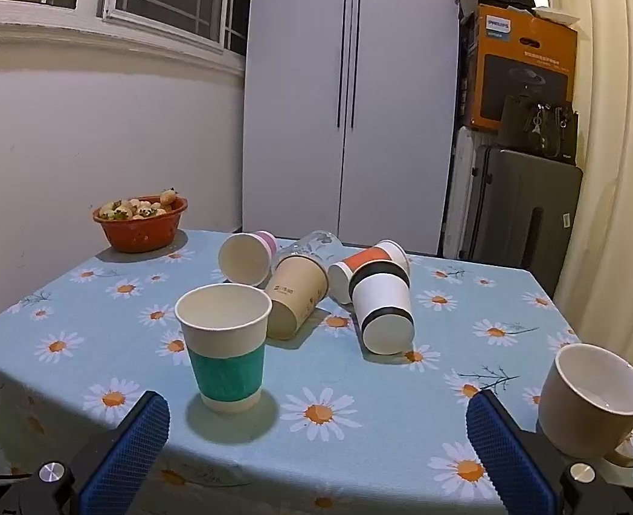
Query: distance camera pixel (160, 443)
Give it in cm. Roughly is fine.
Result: About 10 centimetres from the camera.
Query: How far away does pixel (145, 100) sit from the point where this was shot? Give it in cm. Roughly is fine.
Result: That's 103 centimetres.
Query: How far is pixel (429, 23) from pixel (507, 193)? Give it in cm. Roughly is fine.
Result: Estimated: 91 centimetres.
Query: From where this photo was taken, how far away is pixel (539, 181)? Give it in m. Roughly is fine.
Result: About 1.10 metres from the camera.
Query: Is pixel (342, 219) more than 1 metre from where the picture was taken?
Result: Yes.
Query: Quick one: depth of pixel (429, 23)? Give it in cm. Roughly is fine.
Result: Close to 141 centimetres.
